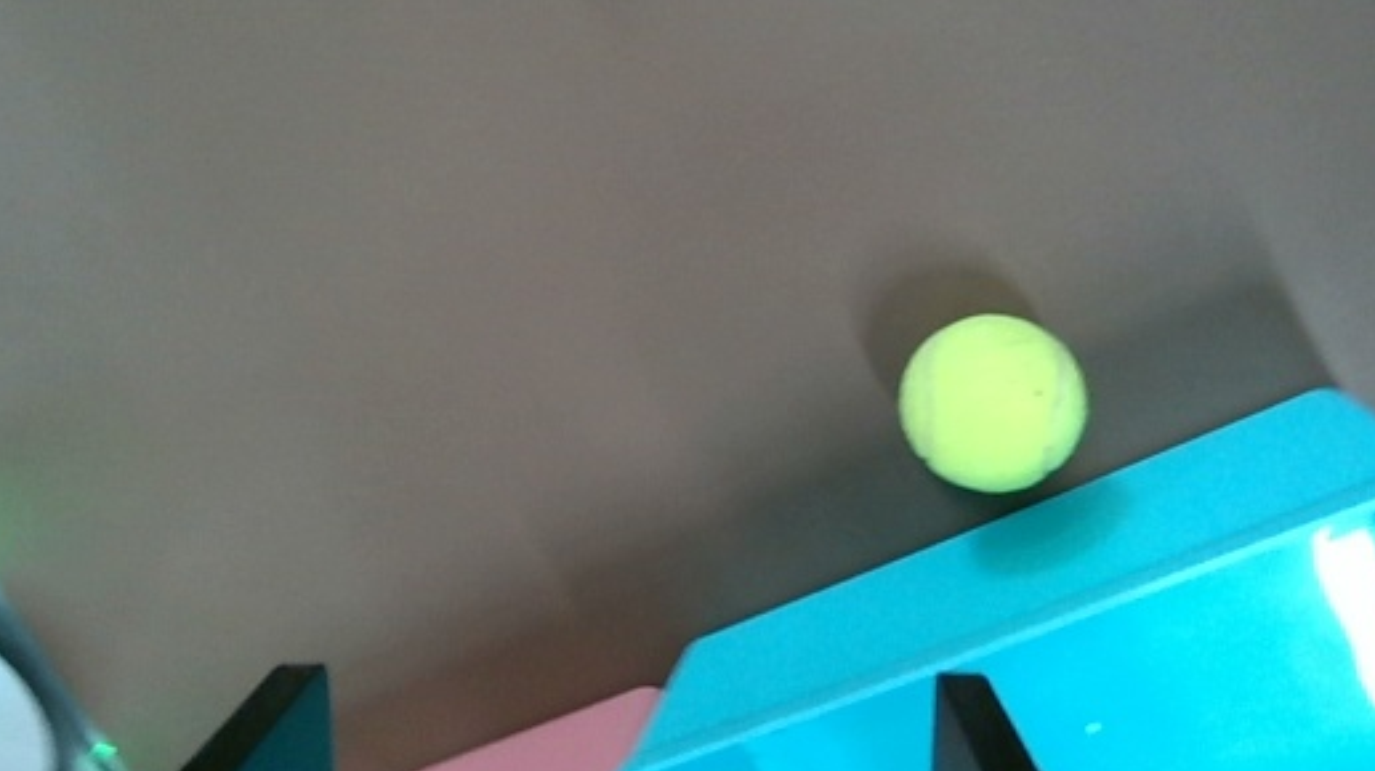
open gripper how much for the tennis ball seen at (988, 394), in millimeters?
The physical width of the tennis ball seen at (988, 394) comes out to 67 millimeters.
